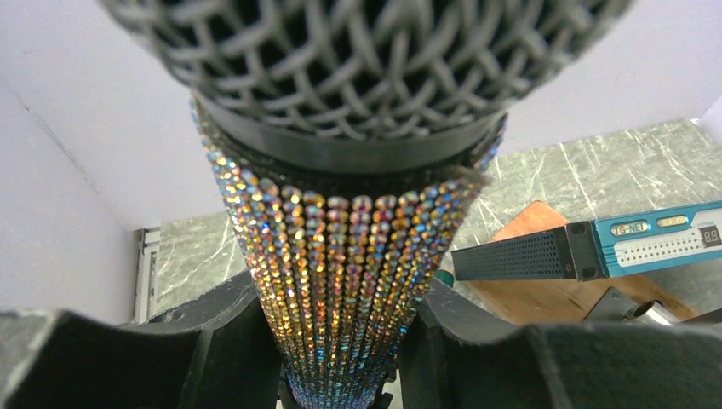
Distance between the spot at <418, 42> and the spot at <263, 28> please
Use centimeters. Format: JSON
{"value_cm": 1.6}
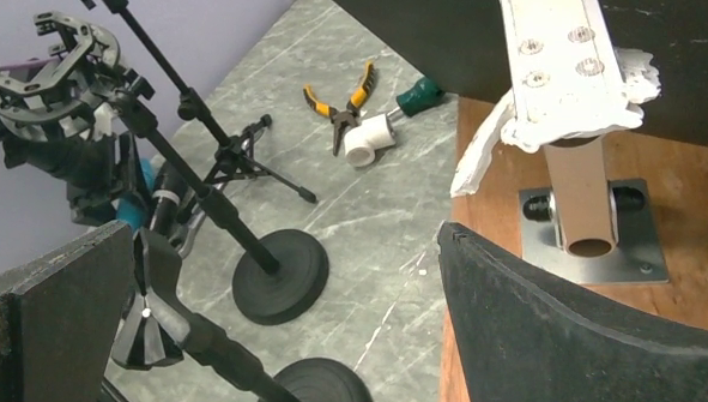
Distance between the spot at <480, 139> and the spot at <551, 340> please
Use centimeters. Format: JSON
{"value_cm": 21.6}
